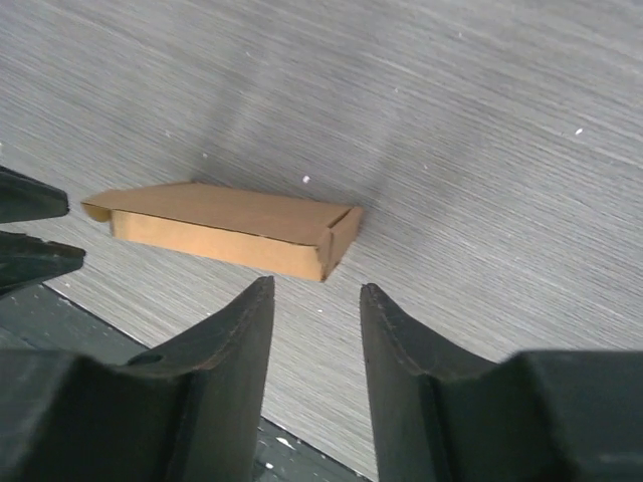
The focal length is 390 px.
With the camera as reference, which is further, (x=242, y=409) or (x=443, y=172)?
(x=443, y=172)

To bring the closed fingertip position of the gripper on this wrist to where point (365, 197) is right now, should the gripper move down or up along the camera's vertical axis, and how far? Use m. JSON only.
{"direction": "up", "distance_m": 0.048}

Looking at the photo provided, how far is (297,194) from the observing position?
28.1 cm

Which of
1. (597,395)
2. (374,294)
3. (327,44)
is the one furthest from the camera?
(327,44)

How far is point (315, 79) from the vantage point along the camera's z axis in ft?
0.867

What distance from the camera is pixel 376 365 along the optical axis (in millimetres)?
102

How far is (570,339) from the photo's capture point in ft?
0.835

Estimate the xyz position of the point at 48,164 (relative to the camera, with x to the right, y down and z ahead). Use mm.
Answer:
(-231, -64, 327)

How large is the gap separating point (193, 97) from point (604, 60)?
26.4cm

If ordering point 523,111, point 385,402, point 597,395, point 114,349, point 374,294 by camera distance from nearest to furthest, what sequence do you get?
point 597,395, point 385,402, point 374,294, point 523,111, point 114,349

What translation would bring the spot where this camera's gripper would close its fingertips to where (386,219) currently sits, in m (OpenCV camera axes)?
(0.046, -0.032, 0.120)

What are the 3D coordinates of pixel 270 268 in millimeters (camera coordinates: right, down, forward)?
(-26, 14, 195)

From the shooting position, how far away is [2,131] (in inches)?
13.08

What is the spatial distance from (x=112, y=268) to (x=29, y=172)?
0.110 meters

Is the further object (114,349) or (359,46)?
(114,349)

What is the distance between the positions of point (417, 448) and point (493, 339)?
0.741 feet

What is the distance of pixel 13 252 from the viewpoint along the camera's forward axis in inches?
6.46

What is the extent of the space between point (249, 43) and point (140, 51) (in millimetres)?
88

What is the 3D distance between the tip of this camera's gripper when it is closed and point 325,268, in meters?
0.046

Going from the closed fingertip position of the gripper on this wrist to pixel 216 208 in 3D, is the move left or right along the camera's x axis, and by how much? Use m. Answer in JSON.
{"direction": "left", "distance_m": 0.056}

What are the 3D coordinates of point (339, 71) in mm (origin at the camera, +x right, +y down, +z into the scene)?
(11, -112, 260)

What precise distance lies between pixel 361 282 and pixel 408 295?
0.112ft

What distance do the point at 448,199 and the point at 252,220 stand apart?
0.430 feet

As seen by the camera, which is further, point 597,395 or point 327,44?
point 327,44

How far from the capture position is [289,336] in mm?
302

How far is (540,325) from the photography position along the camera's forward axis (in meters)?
0.258

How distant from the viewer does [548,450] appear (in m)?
0.032
